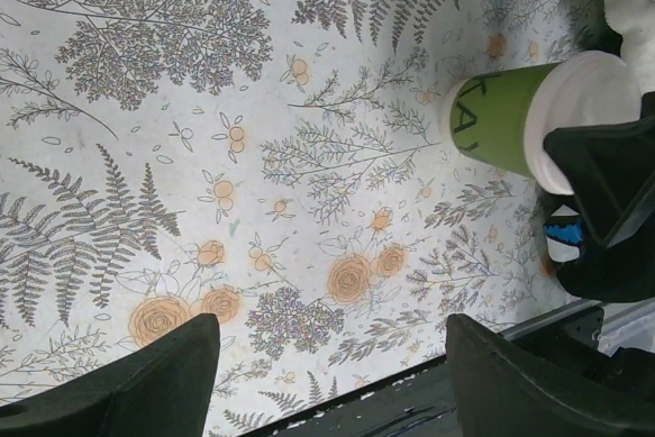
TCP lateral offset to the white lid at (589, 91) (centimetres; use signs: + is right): +15
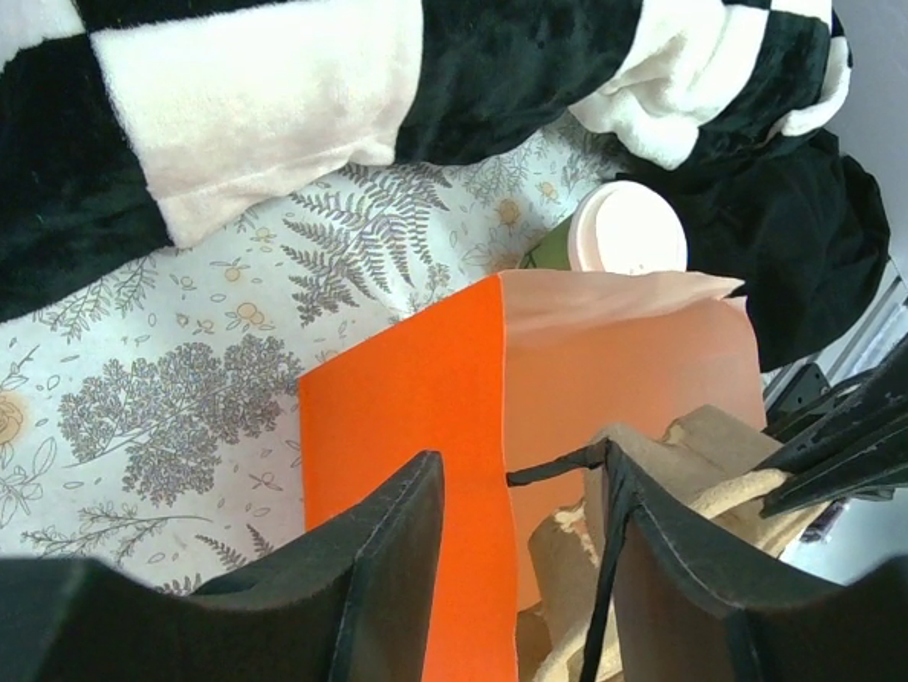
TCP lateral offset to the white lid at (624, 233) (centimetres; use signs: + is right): +6
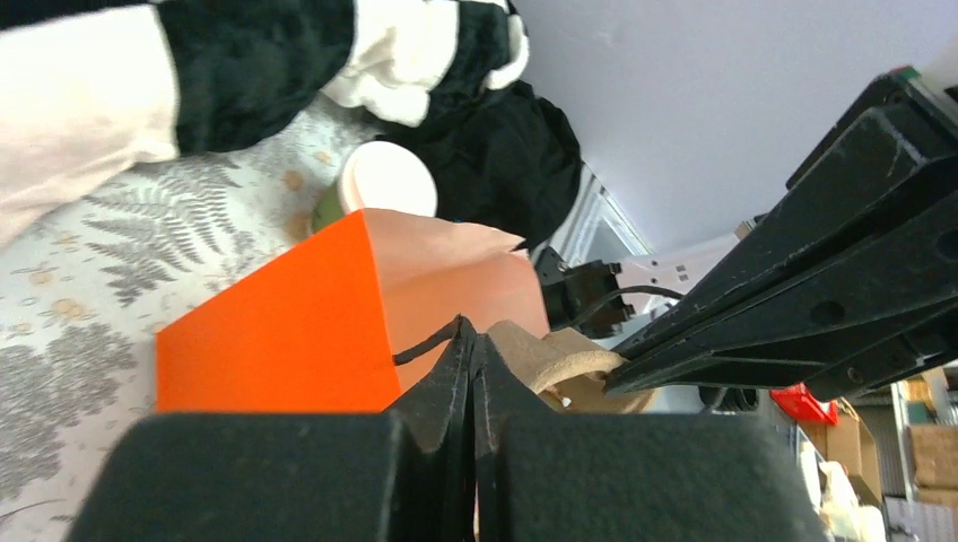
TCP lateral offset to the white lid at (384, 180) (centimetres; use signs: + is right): -8
